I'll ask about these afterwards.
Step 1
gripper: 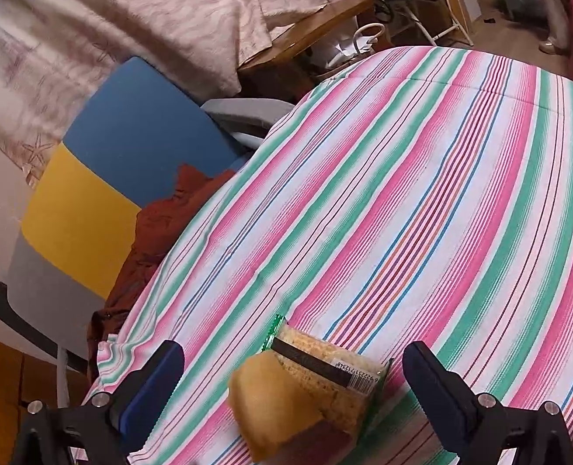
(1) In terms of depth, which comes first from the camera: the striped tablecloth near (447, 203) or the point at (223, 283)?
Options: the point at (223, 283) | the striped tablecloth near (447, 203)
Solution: the striped tablecloth near (447, 203)
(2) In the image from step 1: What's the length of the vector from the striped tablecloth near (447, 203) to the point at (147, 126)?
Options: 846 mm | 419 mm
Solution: 846 mm
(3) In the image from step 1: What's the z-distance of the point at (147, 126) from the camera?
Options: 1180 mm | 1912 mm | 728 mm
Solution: 728 mm
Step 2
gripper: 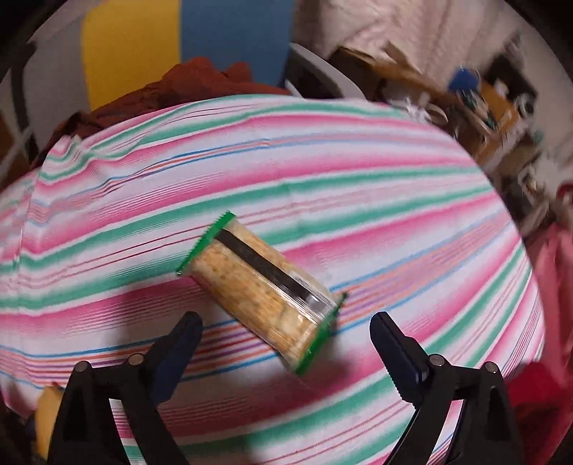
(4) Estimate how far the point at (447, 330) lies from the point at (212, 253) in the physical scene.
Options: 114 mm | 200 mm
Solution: 200 mm
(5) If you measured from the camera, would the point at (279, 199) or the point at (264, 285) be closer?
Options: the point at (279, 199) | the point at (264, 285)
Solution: the point at (264, 285)
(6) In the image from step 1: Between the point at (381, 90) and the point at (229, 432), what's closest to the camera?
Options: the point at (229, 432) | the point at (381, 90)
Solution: the point at (229, 432)
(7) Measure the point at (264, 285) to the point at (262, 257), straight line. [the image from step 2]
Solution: 17 mm
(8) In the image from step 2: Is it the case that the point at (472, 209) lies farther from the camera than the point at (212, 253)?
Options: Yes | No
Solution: Yes
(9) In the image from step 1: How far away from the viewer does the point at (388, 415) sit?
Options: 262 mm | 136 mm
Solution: 136 mm
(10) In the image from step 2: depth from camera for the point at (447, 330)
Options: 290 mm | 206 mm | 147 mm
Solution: 147 mm
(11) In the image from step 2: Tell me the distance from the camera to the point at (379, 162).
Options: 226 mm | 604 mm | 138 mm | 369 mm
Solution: 226 mm
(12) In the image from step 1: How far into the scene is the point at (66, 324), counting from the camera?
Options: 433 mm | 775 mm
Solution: 775 mm
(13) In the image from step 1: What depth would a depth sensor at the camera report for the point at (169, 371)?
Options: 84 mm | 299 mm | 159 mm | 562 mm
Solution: 84 mm
